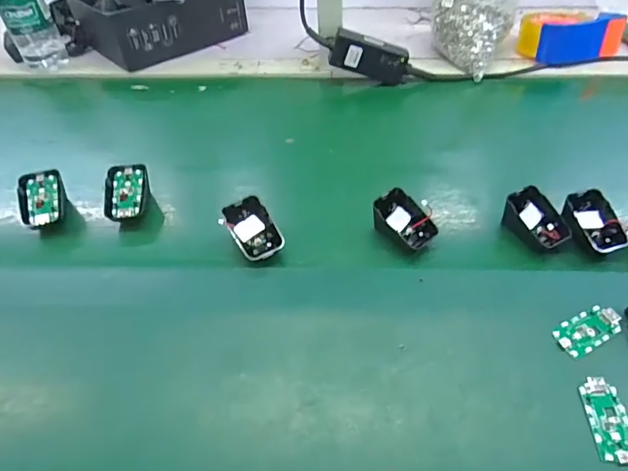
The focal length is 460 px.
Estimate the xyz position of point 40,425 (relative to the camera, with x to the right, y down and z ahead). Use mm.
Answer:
(-216, 150, 381)

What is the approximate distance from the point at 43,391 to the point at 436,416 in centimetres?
32.5

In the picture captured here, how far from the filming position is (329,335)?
16.47 inches

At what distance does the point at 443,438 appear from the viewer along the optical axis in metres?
0.357

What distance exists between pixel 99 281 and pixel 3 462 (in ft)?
0.577

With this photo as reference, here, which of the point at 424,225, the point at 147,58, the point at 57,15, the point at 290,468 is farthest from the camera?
the point at 57,15

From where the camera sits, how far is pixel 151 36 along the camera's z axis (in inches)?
30.04

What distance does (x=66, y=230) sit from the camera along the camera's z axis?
545 millimetres

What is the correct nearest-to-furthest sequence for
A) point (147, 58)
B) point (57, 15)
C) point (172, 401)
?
point (172, 401)
point (147, 58)
point (57, 15)

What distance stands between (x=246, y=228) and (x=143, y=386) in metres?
0.180

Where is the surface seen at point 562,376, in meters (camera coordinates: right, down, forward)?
(0.208, 0.119, 0.379)

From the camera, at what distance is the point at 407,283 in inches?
17.77

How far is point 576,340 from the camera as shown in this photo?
1.310 ft

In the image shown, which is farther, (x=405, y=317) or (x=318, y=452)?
(x=405, y=317)

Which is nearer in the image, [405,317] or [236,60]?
[405,317]

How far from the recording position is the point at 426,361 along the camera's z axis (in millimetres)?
395

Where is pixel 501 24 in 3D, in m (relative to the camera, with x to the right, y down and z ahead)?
(0.298, -0.335, 0.724)

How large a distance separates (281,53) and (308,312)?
553 millimetres

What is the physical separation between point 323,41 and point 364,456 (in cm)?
58.1

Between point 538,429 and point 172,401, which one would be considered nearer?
point 538,429

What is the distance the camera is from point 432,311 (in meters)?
0.426

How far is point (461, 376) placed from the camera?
1.263 ft

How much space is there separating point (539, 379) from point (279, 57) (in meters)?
0.659
